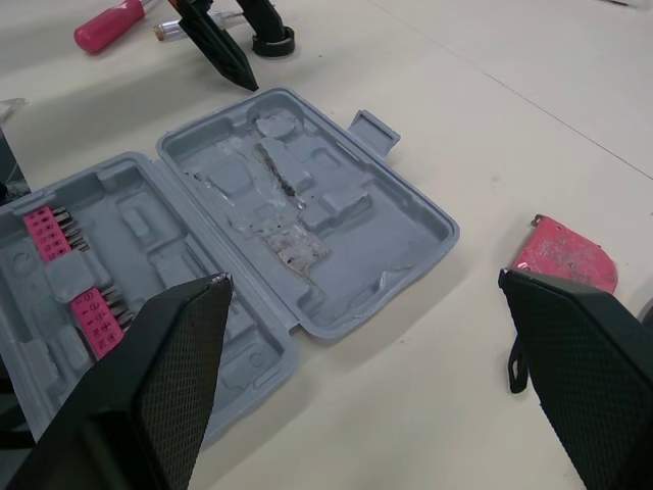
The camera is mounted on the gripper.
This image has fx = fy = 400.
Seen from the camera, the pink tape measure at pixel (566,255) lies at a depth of 9.9 inches.
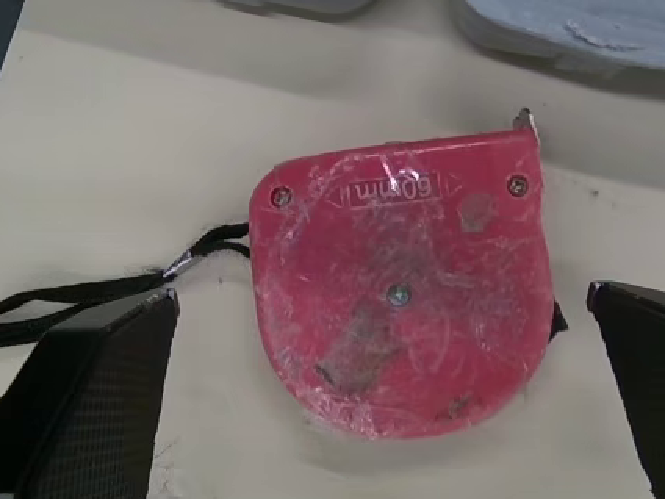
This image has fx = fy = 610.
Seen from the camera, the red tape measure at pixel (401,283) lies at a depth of 4.6 inches.
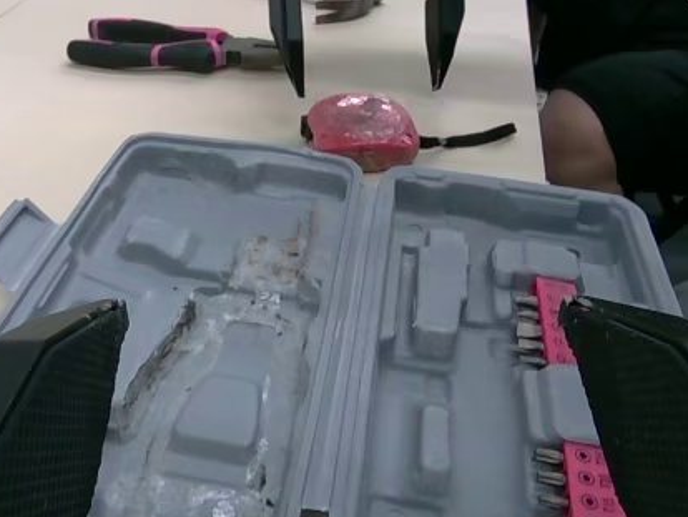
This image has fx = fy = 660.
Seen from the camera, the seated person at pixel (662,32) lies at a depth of 38.2 inches.
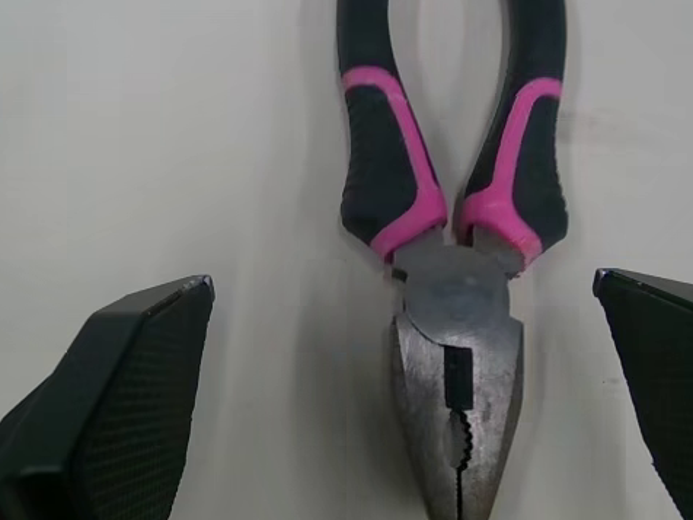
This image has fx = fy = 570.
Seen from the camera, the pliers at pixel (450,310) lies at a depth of 4.5 inches.
